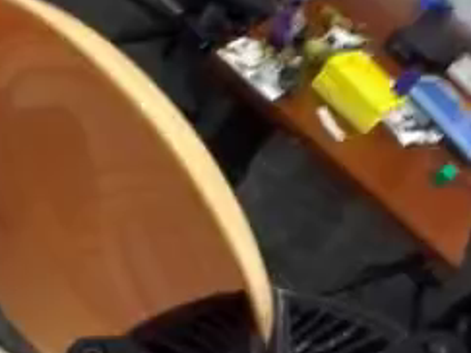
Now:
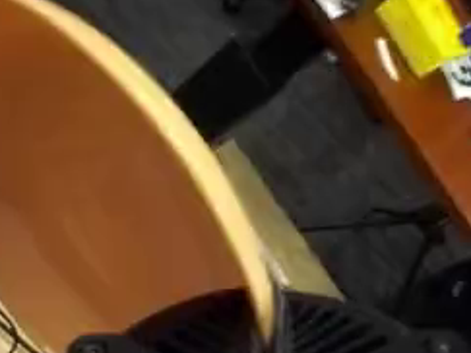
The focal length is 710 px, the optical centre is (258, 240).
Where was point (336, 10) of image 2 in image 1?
[275, 93]
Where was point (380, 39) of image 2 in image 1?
[321, 108]
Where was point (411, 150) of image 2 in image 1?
[371, 197]
